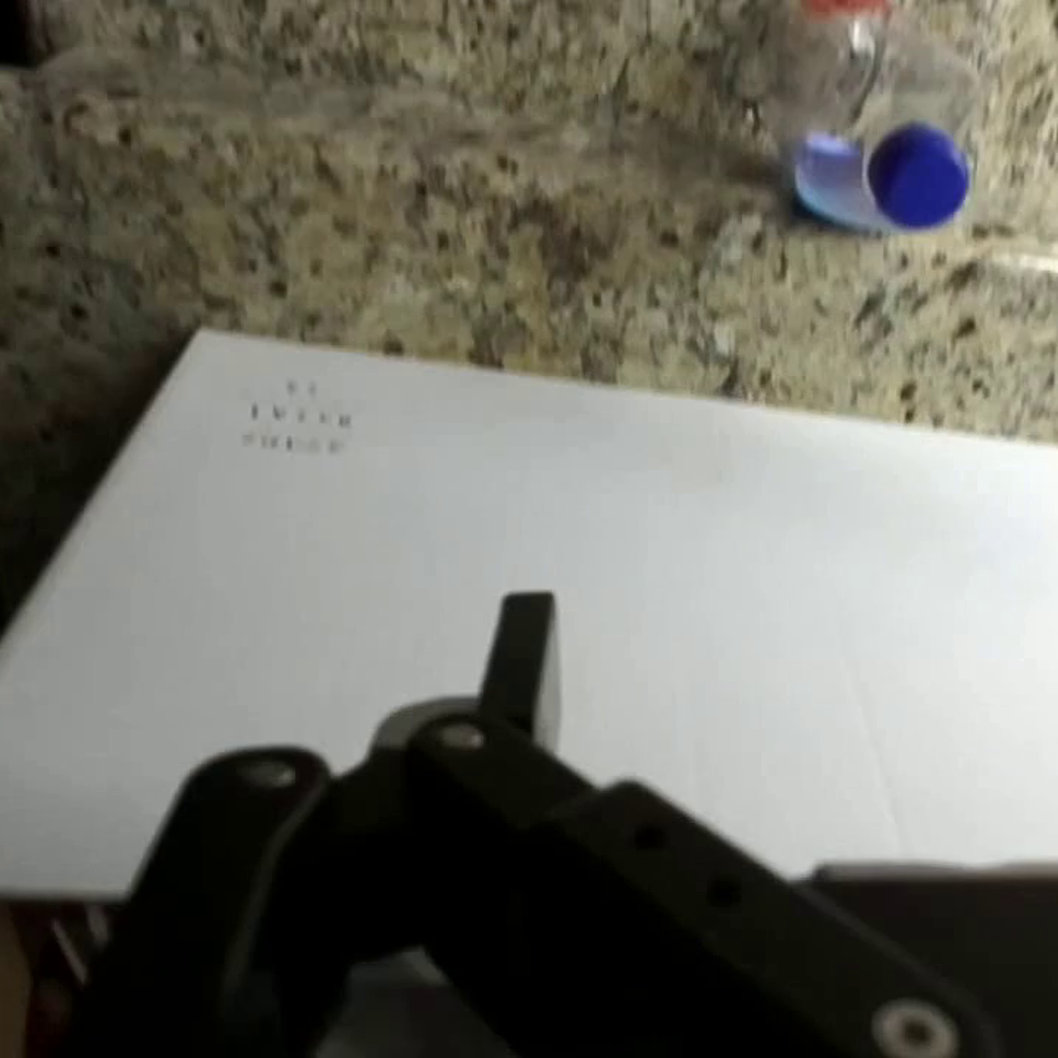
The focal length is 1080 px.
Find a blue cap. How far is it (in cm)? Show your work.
Location: (919, 166)
Edge pixels: (895, 129), (941, 222)
Apparent span = √((941 − 895)² + (222 − 129)²) = 104 px
Real span ≈ 3.4 cm
Distance from the camera = focal length × real span / apparent span = 1080 × 3.4 / 104 = 35.3 cm
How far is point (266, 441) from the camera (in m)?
0.375
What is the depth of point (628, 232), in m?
0.417
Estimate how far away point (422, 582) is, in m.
0.333
